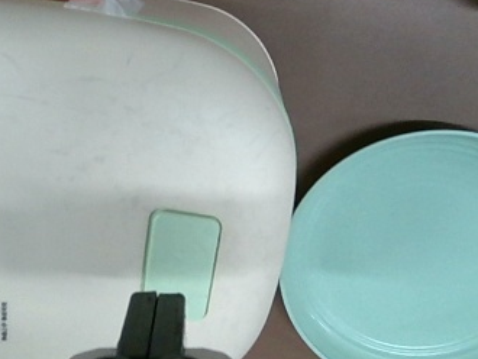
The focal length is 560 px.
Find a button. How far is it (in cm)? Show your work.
Position in the image: (183, 241)
Opposite edges: (146, 258), (213, 270)
Apparent span = √((213 − 146)² + (270 − 258)²) = 68 px
Physical span ≈ 2.5 cm
Depth = focal length × physical span ÷ apparent span = 560 × 2.5 ÷ 68 = 20.6 cm
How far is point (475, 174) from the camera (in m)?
0.361
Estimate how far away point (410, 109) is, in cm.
36.3
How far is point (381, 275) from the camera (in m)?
0.392
